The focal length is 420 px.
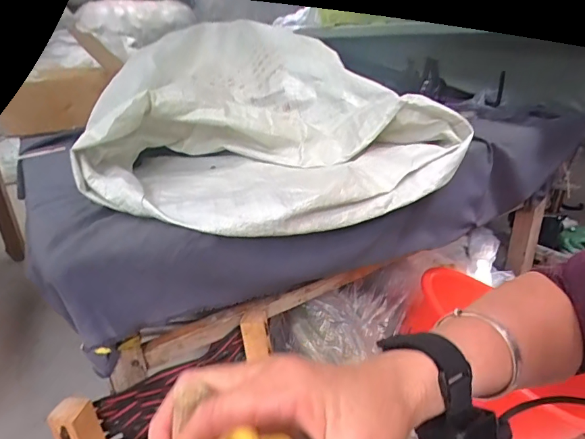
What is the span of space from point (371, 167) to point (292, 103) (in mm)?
242

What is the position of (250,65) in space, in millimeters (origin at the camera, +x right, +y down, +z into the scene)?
(-81, -295, 802)

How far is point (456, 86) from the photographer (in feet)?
3.262

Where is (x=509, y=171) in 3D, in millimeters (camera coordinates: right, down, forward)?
(392, -86, 761)

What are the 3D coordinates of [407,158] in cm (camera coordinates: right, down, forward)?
(16.3, -8.7, 59.5)

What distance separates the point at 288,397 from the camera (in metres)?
0.190

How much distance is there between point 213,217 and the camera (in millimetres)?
470

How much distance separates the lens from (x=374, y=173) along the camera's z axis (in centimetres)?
57.3

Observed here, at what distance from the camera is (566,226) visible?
1078 mm

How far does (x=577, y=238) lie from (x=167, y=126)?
1103mm

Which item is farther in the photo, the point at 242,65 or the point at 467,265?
the point at 467,265

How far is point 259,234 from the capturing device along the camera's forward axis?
0.480 meters

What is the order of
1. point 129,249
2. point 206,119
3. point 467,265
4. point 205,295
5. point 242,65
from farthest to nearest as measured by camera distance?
point 467,265 → point 242,65 → point 206,119 → point 205,295 → point 129,249

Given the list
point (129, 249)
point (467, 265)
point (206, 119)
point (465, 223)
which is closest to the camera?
point (129, 249)

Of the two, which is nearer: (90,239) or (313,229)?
(90,239)

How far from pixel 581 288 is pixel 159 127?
562 mm

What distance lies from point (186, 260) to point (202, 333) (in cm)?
13.2

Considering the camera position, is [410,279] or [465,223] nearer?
[465,223]

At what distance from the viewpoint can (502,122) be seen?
2.660 ft

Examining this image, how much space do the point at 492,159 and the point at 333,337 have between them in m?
0.407

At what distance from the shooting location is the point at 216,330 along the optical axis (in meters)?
0.564

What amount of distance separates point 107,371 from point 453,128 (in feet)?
1.841

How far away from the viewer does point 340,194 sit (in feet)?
1.690
